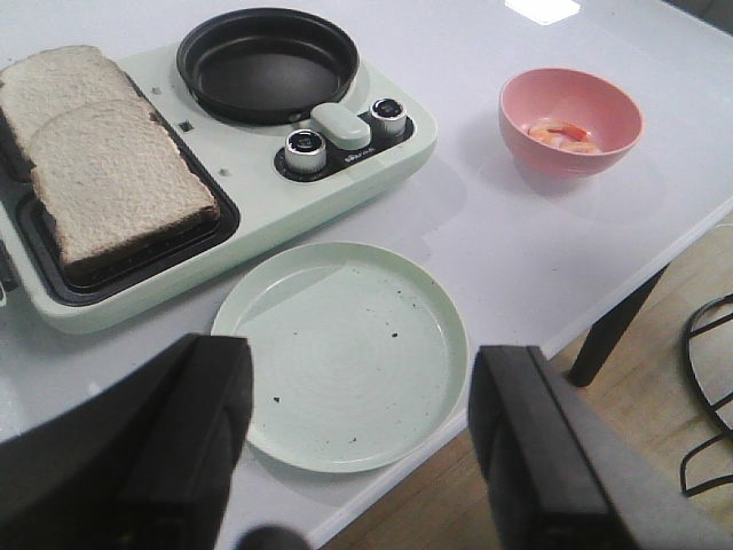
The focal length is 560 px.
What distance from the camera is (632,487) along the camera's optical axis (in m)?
0.07

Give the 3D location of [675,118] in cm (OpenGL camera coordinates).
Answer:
(34.1, 14.5, -62.8)

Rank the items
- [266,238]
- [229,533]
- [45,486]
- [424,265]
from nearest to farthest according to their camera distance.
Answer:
[45,486], [229,533], [266,238], [424,265]

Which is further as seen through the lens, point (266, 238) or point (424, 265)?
point (424, 265)

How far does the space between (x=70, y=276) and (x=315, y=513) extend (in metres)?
0.22

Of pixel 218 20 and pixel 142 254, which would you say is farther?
pixel 218 20

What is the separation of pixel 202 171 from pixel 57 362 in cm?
17.4

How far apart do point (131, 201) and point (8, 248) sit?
3.86 inches

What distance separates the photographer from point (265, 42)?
583 mm

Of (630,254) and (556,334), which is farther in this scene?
(630,254)

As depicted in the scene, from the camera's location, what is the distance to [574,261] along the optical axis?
0.49 metres

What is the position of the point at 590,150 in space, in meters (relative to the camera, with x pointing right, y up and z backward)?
(0.221, 0.098, -0.560)

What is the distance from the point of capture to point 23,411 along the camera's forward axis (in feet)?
1.25

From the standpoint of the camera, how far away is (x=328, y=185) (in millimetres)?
451

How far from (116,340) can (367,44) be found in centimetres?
45.7

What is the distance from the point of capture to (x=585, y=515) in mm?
72

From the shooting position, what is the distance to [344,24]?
713 mm

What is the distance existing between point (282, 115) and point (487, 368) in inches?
16.30

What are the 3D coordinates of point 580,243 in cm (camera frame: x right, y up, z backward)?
(19.1, 0.5, -50.7)

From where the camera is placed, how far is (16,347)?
407 millimetres

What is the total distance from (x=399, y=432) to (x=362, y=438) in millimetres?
25

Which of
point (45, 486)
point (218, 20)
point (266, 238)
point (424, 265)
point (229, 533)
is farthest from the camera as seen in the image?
point (218, 20)

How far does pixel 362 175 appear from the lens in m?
0.46
